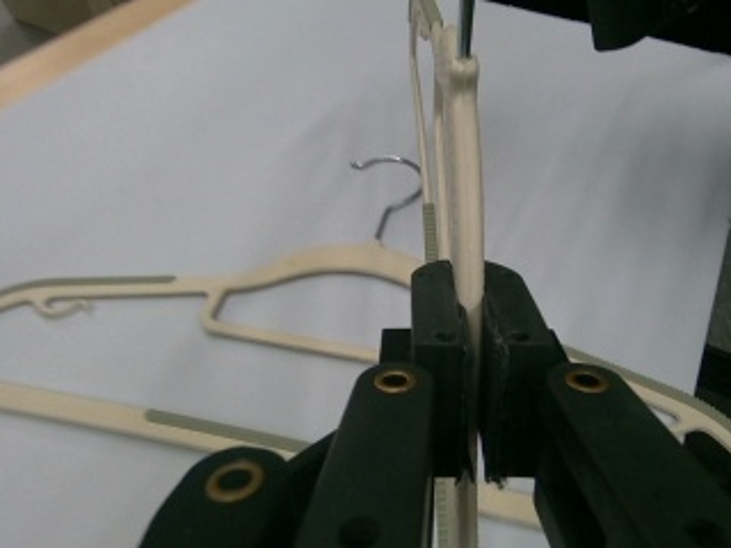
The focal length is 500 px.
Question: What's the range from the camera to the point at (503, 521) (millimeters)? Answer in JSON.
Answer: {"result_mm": 194}

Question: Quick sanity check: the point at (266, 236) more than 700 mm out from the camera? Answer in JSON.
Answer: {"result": false}

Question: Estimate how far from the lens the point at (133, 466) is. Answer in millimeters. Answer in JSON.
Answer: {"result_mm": 221}

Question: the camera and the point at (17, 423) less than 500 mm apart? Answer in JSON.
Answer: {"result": true}

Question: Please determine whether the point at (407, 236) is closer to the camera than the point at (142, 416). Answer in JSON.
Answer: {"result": false}

